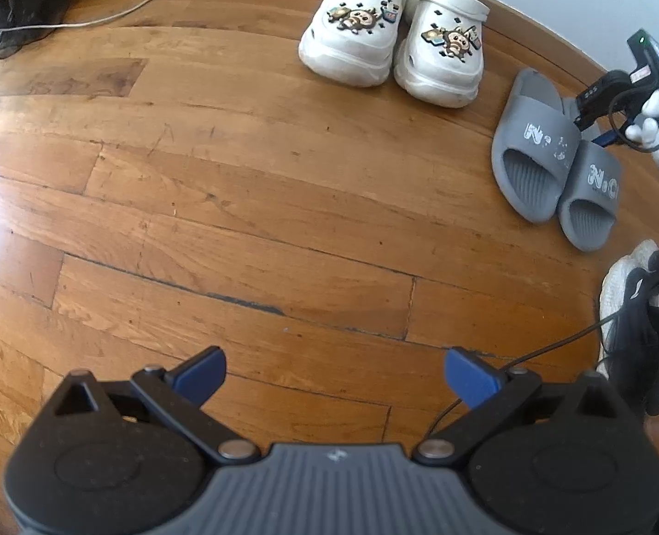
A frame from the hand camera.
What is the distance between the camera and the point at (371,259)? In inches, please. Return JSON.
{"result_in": 12.3}
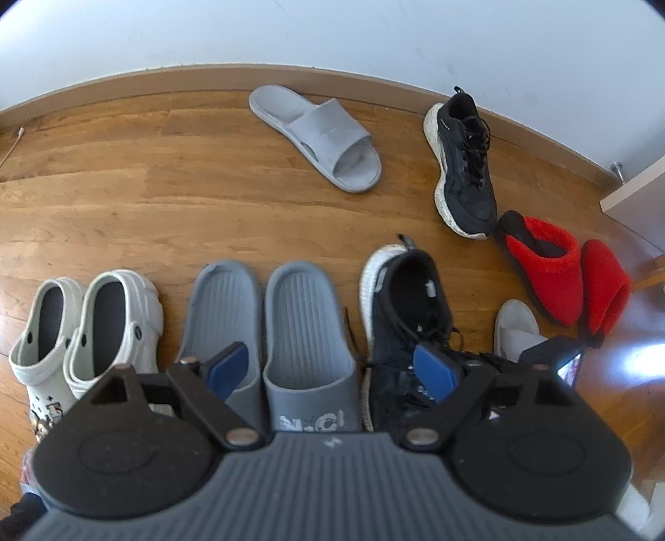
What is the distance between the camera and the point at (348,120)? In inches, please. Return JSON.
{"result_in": 15.6}
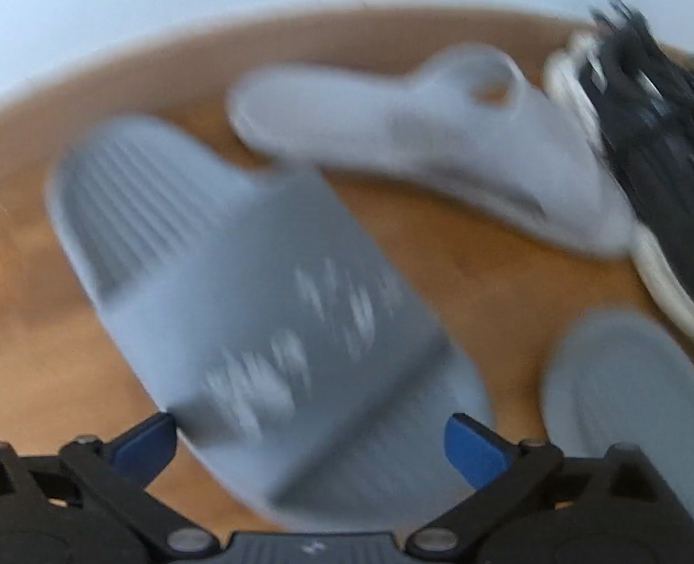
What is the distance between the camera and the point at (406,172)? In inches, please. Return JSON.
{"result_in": 8.5}
